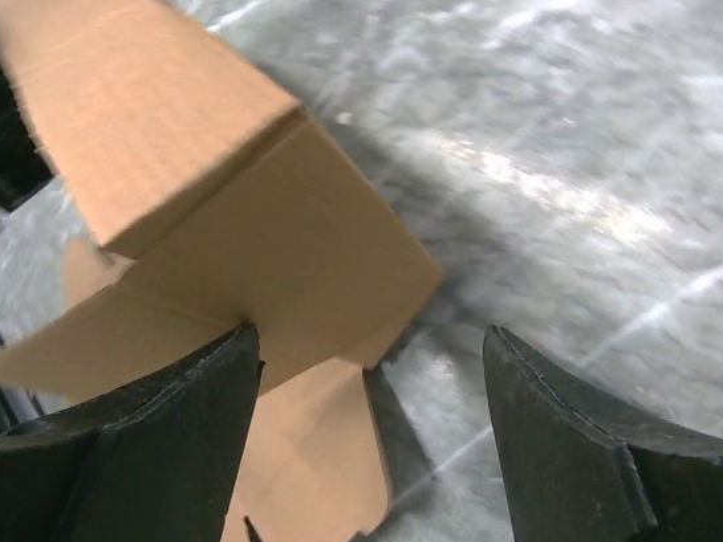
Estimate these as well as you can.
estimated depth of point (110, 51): 13.4 cm
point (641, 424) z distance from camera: 7.7 cm
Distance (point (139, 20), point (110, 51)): 1.1 cm
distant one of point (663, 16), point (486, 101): Point (486, 101)
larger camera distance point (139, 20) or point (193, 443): Point (139, 20)
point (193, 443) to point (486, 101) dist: 15.0 cm
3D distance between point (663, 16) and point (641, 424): 13.8 cm
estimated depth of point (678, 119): 14.9 cm
